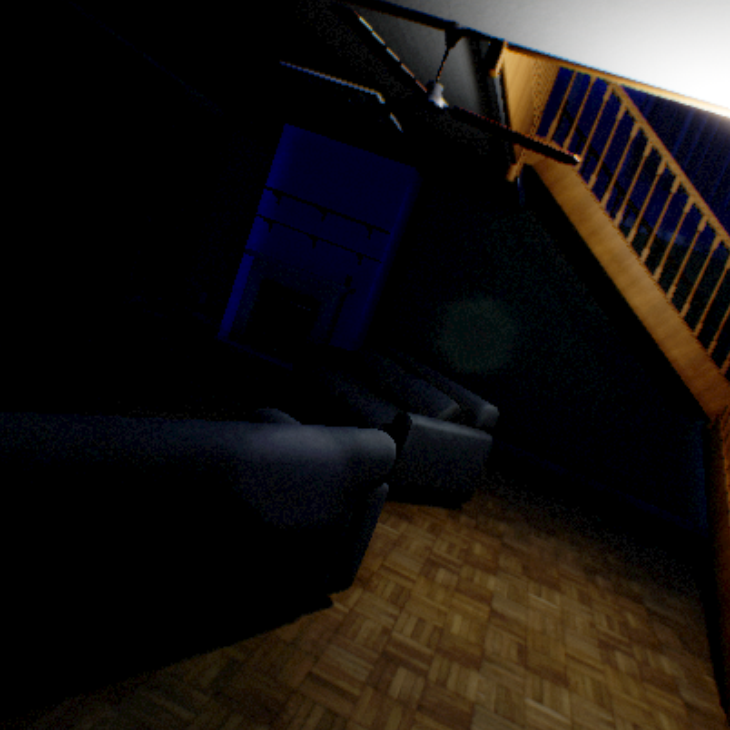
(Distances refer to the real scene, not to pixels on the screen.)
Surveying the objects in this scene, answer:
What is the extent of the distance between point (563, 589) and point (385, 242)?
5257mm

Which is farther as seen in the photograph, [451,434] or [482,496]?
[482,496]

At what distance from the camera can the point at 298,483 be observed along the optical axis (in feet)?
7.84

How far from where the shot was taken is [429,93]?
3.48 m

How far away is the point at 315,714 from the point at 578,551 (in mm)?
3730

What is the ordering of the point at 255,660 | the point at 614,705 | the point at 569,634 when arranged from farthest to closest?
the point at 569,634, the point at 614,705, the point at 255,660

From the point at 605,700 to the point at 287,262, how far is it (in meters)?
6.87

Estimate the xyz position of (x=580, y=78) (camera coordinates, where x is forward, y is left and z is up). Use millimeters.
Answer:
(7867, -2915, 3816)

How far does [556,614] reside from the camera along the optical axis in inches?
152

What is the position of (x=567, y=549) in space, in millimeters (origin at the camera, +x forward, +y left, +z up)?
(5215, -1895, -1724)

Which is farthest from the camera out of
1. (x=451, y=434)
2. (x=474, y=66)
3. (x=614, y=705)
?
(x=451, y=434)

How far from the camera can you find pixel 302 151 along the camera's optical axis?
8408mm

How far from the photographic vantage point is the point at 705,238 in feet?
24.6

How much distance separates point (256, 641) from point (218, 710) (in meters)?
0.45

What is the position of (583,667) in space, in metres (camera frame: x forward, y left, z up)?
(3.31, -1.32, -1.82)

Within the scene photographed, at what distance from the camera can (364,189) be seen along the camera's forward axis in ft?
26.8

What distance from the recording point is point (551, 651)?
3370 mm

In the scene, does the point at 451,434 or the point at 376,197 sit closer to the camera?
the point at 451,434

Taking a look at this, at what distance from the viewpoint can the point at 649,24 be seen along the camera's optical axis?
2.68 meters

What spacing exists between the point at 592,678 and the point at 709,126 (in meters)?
7.01

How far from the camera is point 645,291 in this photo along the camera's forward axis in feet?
18.9

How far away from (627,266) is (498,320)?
265 cm

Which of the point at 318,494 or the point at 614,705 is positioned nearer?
the point at 318,494
